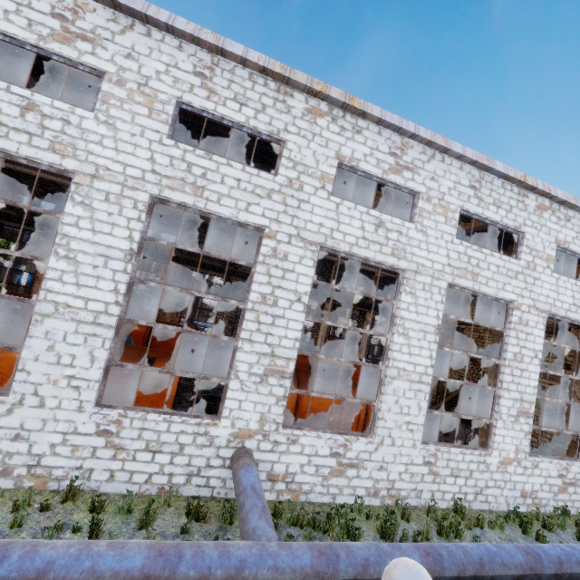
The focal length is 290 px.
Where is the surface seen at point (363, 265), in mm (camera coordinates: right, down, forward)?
(2402, -810, 9430)

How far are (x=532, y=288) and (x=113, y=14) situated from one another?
14.8 m

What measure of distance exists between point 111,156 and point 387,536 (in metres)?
11.1

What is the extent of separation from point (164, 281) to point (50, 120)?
6632 cm

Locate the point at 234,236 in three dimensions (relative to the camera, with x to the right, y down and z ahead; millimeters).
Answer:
(-4895, -4736, 25469)

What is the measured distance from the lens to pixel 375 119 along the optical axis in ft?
28.2

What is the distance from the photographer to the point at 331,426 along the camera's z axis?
11141 mm

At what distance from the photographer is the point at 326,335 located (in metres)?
27.8

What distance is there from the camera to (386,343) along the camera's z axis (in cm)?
884

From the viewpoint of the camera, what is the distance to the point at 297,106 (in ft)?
26.7

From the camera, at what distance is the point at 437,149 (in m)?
9.30

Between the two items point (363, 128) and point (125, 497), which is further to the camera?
point (363, 128)

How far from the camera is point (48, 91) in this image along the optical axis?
10.3 meters

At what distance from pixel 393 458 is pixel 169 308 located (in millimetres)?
19800

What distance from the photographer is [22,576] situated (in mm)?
3383

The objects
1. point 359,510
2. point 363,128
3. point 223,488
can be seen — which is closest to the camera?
point 223,488

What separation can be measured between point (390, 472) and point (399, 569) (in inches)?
321

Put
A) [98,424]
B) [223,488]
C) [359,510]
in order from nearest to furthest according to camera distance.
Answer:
[98,424] → [223,488] → [359,510]

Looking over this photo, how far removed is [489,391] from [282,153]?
1110 centimetres

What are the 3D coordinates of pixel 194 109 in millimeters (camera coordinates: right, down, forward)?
(-2460, -4651, 7461)

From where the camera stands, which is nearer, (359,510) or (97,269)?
(97,269)

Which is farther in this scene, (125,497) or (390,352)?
(390,352)

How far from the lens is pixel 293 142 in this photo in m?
8.05
